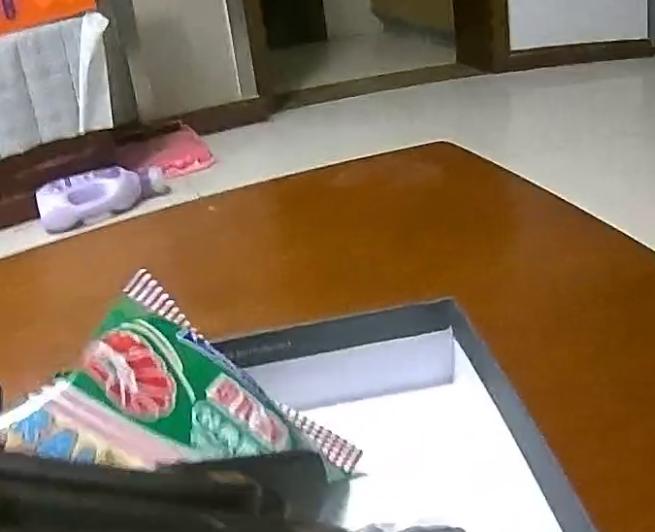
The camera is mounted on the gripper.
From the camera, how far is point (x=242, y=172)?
2.07 m
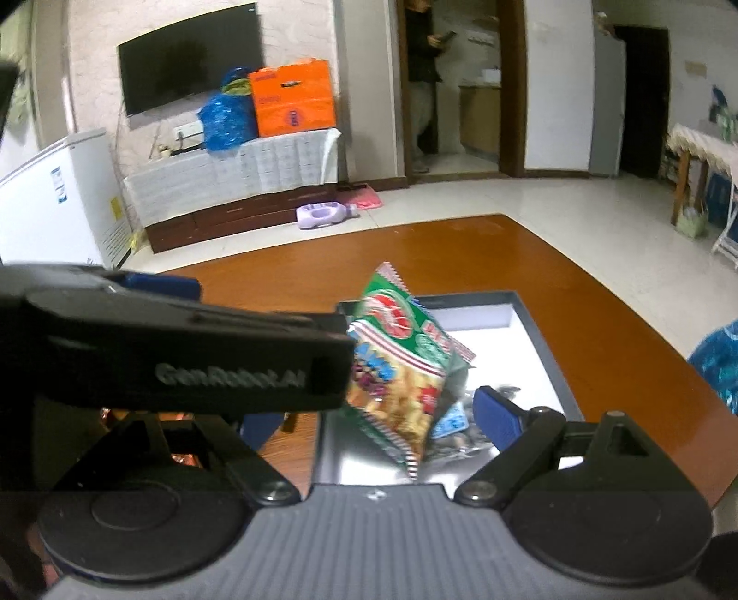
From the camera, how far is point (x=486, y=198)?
2.20 m
